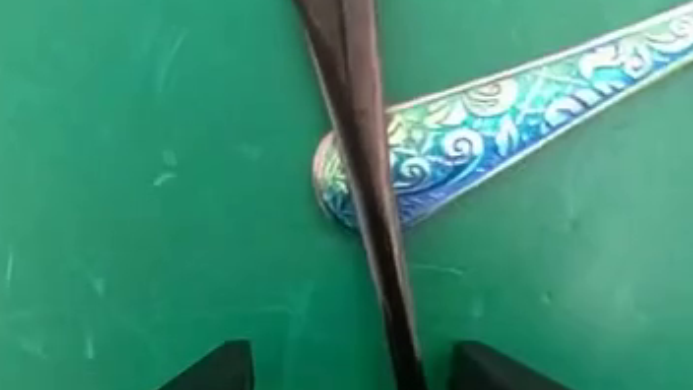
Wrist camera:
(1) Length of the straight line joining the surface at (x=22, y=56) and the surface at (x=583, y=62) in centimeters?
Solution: Looks like 9.4 cm.
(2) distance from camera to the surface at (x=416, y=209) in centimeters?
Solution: I'd estimate 10.7 cm.
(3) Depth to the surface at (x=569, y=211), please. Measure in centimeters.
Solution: Somewhere near 10.8 cm.
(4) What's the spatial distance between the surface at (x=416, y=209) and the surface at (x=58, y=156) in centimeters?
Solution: roughly 6.2 cm
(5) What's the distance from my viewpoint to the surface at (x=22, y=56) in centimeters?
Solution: Close to 11.0 cm.
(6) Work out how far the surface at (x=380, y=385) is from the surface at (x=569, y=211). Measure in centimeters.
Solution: I'd say 4.2 cm.
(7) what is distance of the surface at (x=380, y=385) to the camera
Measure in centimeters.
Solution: It's about 10.6 cm away.
